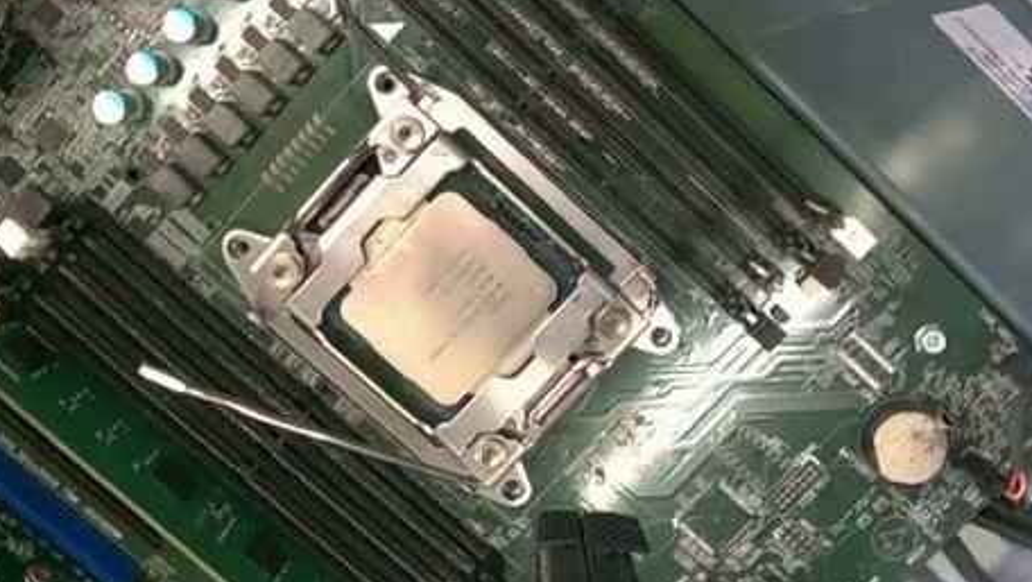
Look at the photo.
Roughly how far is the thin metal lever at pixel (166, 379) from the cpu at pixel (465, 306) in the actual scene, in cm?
7.9 centimetres
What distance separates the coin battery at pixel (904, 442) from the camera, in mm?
The depth is 231 millimetres.
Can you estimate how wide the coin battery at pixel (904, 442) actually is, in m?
The coin battery at pixel (904, 442): about 0.023 metres.
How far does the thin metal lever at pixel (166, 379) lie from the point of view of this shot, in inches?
Approximately 9.0 inches.
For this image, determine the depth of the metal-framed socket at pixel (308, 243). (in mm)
About 228 millimetres from the camera.
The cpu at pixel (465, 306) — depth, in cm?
22.4 centimetres from the camera.
